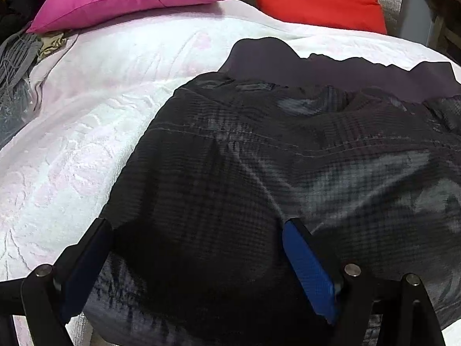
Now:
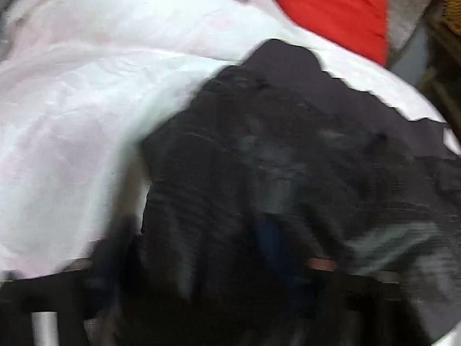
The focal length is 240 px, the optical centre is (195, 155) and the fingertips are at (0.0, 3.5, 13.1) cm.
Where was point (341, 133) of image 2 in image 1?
[306, 99]
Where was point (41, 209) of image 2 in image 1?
[65, 217]
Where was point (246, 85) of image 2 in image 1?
[214, 84]
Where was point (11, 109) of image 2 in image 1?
[43, 153]
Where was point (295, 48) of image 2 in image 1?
[262, 40]
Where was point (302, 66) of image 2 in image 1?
[272, 53]
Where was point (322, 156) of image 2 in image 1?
[278, 120]
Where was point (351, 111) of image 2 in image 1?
[331, 79]
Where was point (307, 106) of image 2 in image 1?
[270, 85]
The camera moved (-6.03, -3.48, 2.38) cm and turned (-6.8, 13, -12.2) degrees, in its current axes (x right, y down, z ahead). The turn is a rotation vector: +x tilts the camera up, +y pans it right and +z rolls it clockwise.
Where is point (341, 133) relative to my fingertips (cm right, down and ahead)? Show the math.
Match in image 1: (306, 99)
Lens distortion: too large to triangulate
Depth: about 16.6 cm
Right of the camera: about 11.7 cm
Down from the camera: about -1.7 cm
Offset = (right, down, depth) - fingertips = (11.7, -1.7, 16.6) - (0.0, 3.5, 13.1) = (11.7, -5.2, 3.5) cm
Between the fingers? no
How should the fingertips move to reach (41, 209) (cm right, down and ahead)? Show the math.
Match in image 1: (65, 217)
Lens distortion: large, but it has little effect on this depth
With the camera's turn undone = (65, 217) rotated by (6.8, -13, 12.2) degrees = (-23, 156)
Disparity in x = -23 - 41 = -64 px
Pixels from centre = -23 - 195 = -218 px
Depth = (focal length * move right - pixels from centre * move ahead) / disparity = (240 * (-6.03) - (-218) * 2.38) / (-64) = (-1447.2 - (-518.84)) / (-64) = -928.36 / (-64) = 14.5 cm
Right of the camera: about -11.1 cm
Down from the camera: about 3.9 cm
Offset = (right, down, depth) - fingertips = (-11.1, 3.9, 14.5) - (0.0, 3.5, 13.1) = (-11.1, 0.4, 1.4) cm
Between the fingers? no
